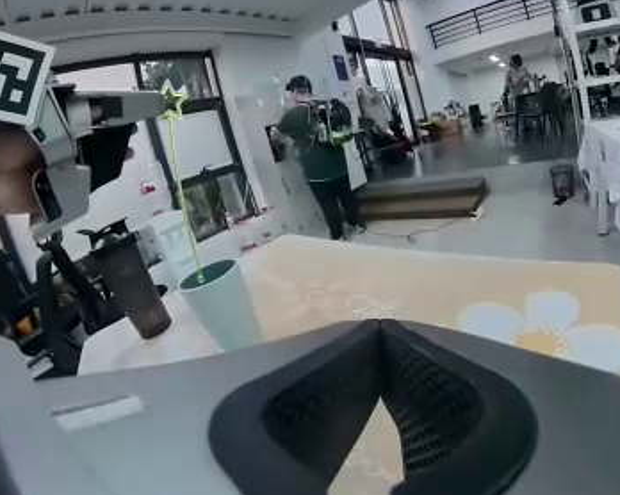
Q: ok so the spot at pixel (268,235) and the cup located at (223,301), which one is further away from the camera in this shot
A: The spot at pixel (268,235), by depth.
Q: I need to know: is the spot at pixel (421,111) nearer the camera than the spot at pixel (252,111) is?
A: no
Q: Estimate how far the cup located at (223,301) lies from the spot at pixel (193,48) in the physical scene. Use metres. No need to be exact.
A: Straight line: 3.6 meters.
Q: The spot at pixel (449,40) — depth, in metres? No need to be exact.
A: It's about 3.7 meters away.
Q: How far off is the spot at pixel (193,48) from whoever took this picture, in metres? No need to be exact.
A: The camera is 2.7 meters from the spot at pixel (193,48).
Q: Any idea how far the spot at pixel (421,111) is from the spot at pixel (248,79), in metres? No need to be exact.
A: Just about 3.7 meters.
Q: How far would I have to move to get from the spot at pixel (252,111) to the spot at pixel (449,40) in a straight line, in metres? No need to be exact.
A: It comes to 4.2 meters.
